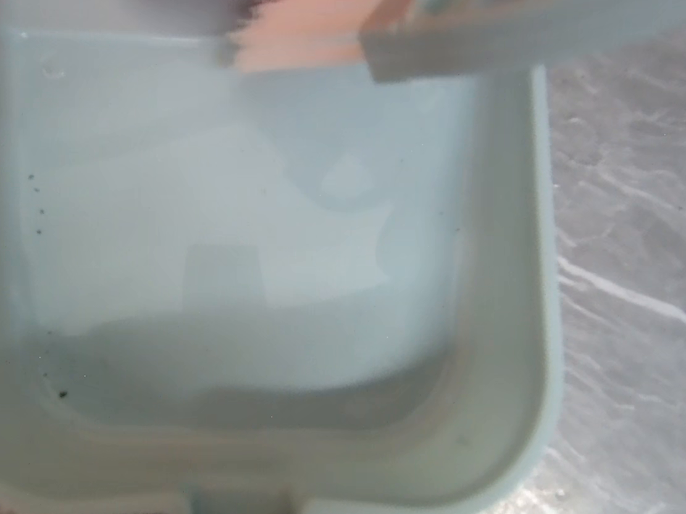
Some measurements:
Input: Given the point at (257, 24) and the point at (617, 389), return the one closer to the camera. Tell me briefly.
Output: the point at (257, 24)
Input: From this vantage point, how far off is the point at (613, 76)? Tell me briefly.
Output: Maybe 12.8 centimeters.
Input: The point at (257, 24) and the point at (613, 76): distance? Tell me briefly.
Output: 9.3 centimeters
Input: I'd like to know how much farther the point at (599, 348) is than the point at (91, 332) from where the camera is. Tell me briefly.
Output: 3.4 centimeters.
